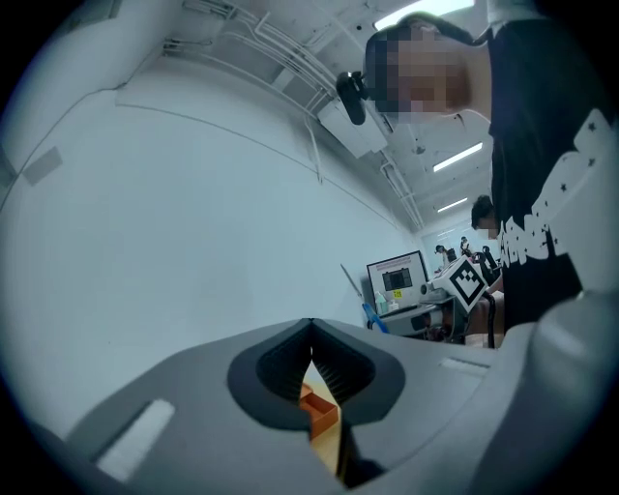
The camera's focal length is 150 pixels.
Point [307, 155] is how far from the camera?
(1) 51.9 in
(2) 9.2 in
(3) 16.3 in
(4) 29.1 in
(1)
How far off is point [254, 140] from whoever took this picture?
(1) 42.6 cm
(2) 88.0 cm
(2)
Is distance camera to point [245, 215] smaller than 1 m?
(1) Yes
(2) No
(1)
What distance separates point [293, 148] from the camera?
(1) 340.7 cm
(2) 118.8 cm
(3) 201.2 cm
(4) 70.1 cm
(2)
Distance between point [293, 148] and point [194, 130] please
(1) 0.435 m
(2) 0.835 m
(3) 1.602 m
(2)
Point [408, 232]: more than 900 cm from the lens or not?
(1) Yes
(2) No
(2)
